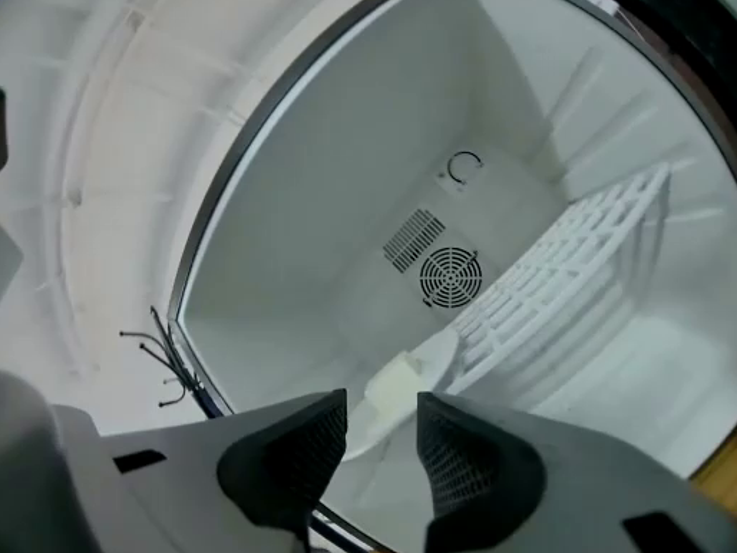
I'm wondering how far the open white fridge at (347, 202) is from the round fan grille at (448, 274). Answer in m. 0.164 metres
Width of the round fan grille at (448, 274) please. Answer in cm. 8.8 centimetres
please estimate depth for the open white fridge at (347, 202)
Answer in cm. 23.9 centimetres
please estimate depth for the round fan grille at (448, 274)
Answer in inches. 11.6 inches
